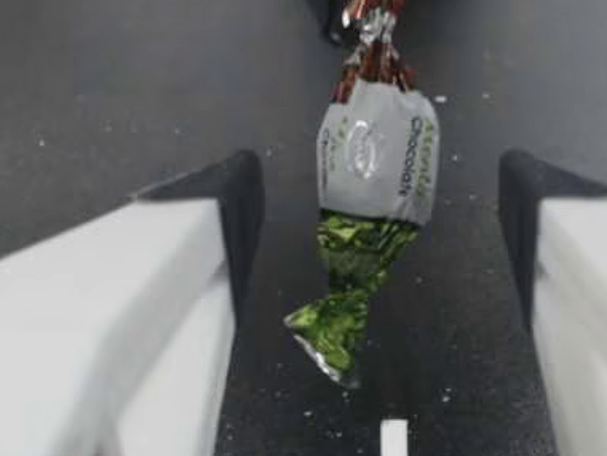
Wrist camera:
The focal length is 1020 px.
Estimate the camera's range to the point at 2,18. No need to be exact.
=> 527 millimeters
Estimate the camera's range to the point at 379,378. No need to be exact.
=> 383 millimeters
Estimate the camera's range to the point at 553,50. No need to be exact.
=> 495 millimeters
